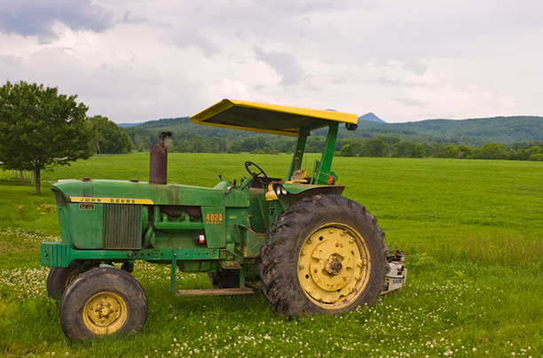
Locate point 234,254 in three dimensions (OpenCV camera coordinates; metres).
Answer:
(-0.47, 0.96, 5.54)

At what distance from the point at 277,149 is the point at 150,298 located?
844 cm

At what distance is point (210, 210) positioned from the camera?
5.44 metres

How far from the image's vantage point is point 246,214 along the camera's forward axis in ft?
18.6

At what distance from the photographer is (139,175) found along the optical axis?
137 feet

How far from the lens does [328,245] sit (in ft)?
17.6

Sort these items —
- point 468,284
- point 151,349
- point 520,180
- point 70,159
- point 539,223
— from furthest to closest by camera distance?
point 520,180
point 70,159
point 539,223
point 468,284
point 151,349

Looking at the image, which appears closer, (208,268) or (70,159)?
(208,268)

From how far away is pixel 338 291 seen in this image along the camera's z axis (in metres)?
5.45

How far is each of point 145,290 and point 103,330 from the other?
1.89 metres

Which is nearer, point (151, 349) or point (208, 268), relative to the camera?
point (151, 349)

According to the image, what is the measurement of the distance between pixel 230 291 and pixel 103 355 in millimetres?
1643

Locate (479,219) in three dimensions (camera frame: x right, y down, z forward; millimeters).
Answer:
(10610, 2059, 22344)

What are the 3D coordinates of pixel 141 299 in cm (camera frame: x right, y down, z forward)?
(-137, 127, 461)

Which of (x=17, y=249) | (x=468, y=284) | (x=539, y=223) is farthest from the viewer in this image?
(x=539, y=223)

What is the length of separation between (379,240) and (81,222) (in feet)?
11.6

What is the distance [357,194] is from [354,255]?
28334 mm

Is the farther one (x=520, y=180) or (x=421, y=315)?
(x=520, y=180)

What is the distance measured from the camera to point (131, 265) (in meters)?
5.46

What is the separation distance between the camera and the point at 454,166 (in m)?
59.6

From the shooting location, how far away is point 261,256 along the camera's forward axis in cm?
514

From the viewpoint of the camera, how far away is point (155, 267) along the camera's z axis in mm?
8172

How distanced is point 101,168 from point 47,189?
751 inches
